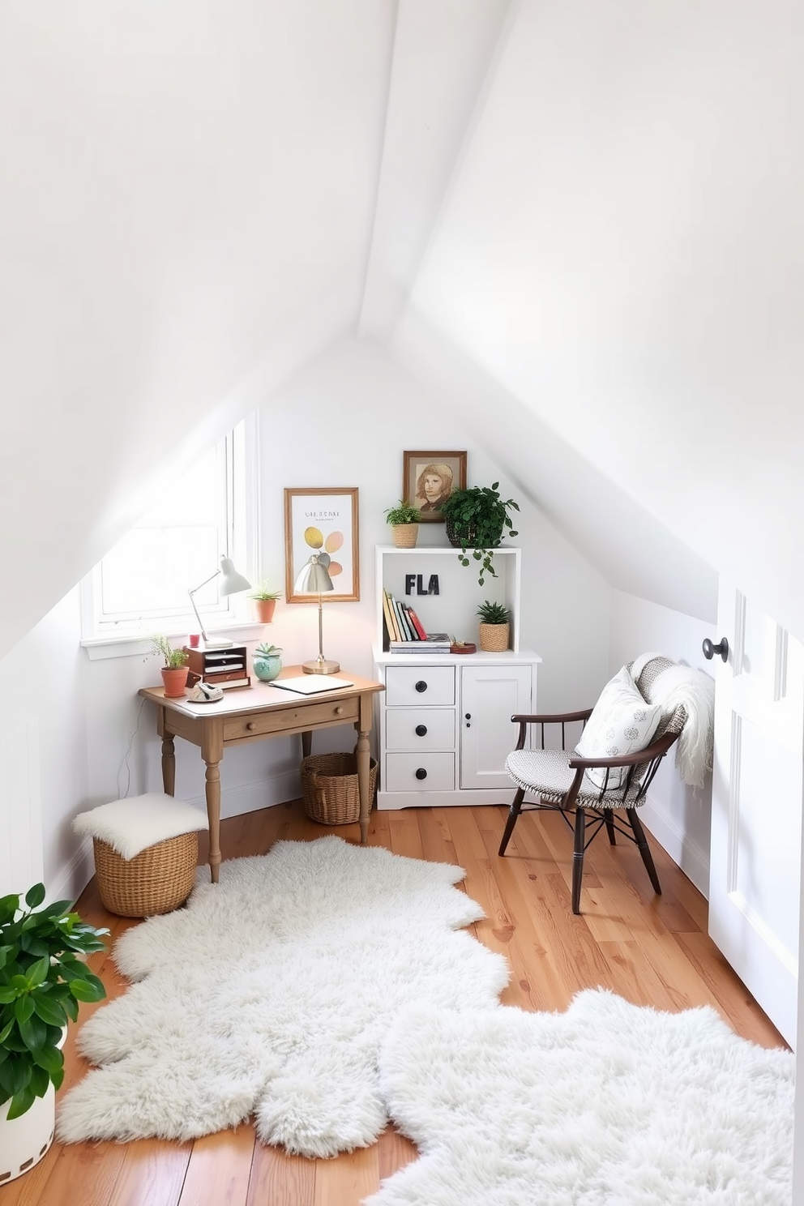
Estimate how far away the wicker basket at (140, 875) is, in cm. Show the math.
Opposite edges: (95, 874), (195, 874)
True span: about 35.5 cm
Span in pixels = 195 - 95 = 100 px
Focal length: about 880 px
Distance = focal length * true span / span in pixels = 880 * 35.5 / 100 = 312.4 cm
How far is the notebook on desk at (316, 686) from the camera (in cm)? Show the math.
Opposite edges: (269, 684), (353, 684)
True span: about 37.1 cm
Span in pixels = 353 - 269 = 84 px
Distance = focal length * true span / span in pixels = 880 * 37.1 / 84 = 388.7 cm
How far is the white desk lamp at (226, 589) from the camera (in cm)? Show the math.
Opposite edges: (231, 560), (204, 644)
True span: about 37.6 cm
Span in pixels = sqrt((231 - 204)^2 + (644 - 560)^2) = 88 px
Distance = focal length * true span / span in pixels = 880 * 37.6 / 88 = 376.0 cm
